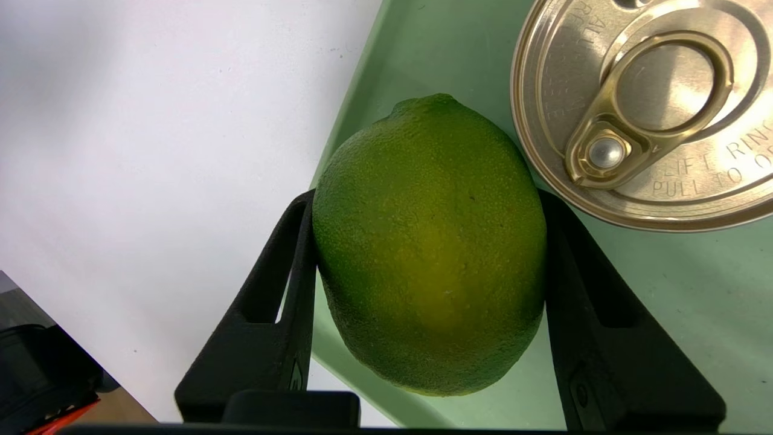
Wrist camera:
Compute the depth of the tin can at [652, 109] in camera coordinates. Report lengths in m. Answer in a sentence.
Relative to the camera, the tin can at [652, 109] sits at a depth of 0.082m.
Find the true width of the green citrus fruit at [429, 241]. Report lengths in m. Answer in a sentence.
From the image, the width of the green citrus fruit at [429, 241] is estimated at 0.058m.
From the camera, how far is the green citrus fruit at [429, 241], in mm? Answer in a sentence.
In this image, the depth of the green citrus fruit at [429, 241] is roughly 86mm.
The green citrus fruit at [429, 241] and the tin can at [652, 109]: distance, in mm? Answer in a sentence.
The real-world distance between the green citrus fruit at [429, 241] and the tin can at [652, 109] is approximately 55mm.
